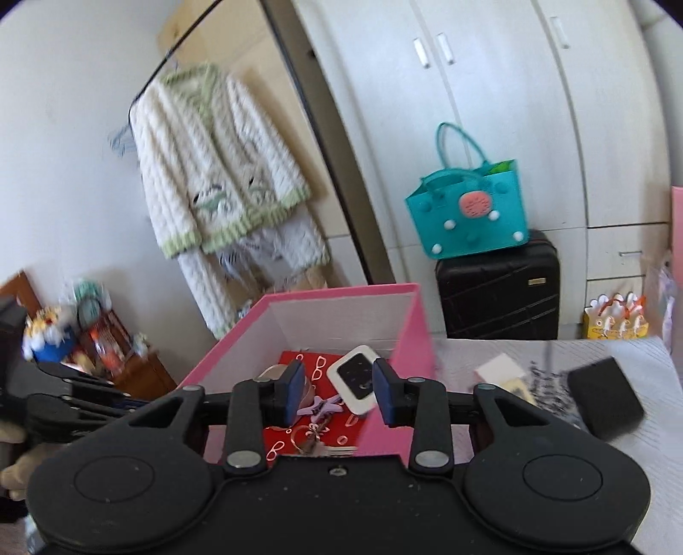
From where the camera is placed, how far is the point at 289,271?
1.50 metres

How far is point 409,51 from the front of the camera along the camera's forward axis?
2.328 feet

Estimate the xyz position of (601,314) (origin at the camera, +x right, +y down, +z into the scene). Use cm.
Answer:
(91.2, 5.9, 81.8)

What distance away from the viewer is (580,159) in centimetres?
66.5

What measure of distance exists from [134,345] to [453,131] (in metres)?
1.38

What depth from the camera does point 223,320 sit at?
1.07 meters

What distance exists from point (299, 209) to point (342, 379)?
1008 millimetres

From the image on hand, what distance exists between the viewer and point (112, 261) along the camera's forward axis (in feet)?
3.97

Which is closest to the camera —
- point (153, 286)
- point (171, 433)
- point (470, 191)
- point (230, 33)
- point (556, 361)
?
point (171, 433)

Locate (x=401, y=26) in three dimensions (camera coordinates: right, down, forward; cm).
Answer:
(18.7, -79.4, 66.8)

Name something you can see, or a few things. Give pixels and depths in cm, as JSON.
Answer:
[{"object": "clip", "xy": [320, 405], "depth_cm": 33.7}, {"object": "keys", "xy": [318, 444], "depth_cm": 29.8}, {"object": "small white box", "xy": [499, 369], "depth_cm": 29.1}, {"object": "router", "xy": [356, 377], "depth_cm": 34.3}, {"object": "teal bag", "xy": [467, 217], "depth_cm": 76.4}]

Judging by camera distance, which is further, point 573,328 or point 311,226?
point 311,226

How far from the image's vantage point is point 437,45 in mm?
664

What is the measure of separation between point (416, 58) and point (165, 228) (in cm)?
90.9

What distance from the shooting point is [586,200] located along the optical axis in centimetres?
71.9

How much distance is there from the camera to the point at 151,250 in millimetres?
1370

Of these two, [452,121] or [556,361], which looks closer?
[556,361]

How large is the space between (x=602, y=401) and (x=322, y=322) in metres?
0.33
